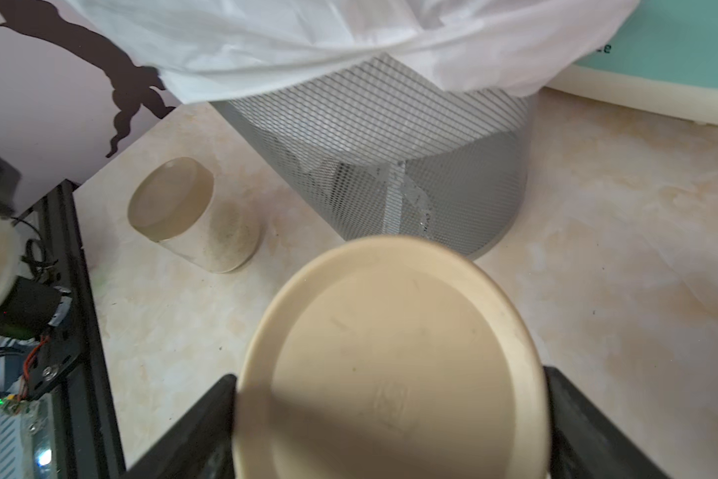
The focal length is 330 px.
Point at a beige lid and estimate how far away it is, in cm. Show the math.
Position in the image: (380, 326)
Opposite edges: (241, 373), (543, 373)
Size in the image = 543 - 241 = 302 px
Physical size ≈ 7.6 cm
Depth = focal length · physical size / size in the image = 330 · 7.6 / 302 = 8.3 cm
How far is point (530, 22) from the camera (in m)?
0.127
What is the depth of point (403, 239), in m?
0.093
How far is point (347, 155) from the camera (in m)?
0.186
